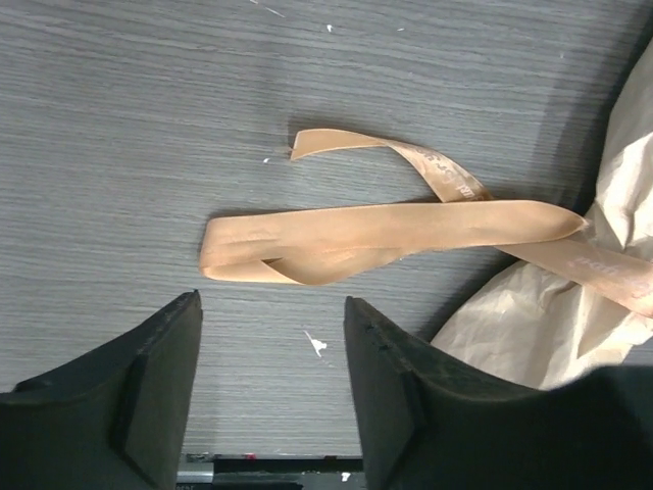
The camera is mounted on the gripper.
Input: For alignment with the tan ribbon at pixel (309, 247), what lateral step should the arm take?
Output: 0.022 m right
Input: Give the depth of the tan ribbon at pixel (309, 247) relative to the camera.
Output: 0.260 m
